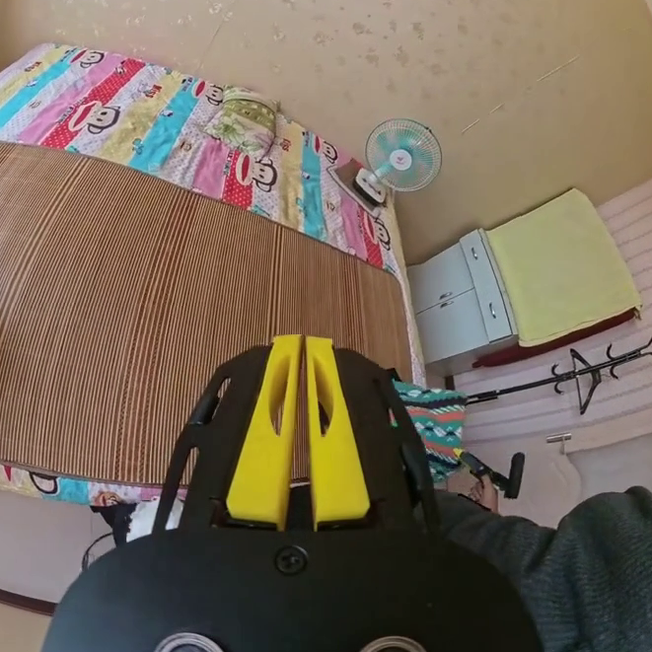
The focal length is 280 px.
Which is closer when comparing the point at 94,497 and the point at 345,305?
the point at 94,497

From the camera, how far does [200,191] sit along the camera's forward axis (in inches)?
30.22

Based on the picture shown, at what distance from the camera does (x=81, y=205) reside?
0.504 metres

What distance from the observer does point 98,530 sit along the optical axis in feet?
2.143

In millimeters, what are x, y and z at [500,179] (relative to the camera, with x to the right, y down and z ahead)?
(1190, -1000, 1537)

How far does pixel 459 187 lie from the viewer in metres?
1.654

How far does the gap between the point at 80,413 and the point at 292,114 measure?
5.058ft

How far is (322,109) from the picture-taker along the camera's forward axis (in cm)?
119.2

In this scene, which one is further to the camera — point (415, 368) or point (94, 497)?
point (415, 368)

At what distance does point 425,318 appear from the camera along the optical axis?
7.300ft

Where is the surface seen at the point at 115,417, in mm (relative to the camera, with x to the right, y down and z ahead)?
(-427, 183, 445)

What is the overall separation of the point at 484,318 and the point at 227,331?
1.781 m

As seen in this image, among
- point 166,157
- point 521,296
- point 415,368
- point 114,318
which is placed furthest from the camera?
point 521,296

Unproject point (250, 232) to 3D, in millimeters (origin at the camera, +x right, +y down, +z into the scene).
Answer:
(-235, -297, 829)

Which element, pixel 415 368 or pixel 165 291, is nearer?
pixel 165 291

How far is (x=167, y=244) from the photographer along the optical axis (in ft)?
2.104

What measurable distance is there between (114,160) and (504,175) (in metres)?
2.100

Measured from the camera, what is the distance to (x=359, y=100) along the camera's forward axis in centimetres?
114.2

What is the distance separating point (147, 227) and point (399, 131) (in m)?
1.121

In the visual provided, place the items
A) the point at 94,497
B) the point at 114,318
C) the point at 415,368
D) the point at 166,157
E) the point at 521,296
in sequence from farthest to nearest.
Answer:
1. the point at 521,296
2. the point at 415,368
3. the point at 166,157
4. the point at 114,318
5. the point at 94,497

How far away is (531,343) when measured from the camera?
1614 millimetres

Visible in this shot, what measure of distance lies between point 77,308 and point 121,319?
4.26 inches

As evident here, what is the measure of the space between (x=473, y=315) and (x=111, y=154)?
218.9 cm
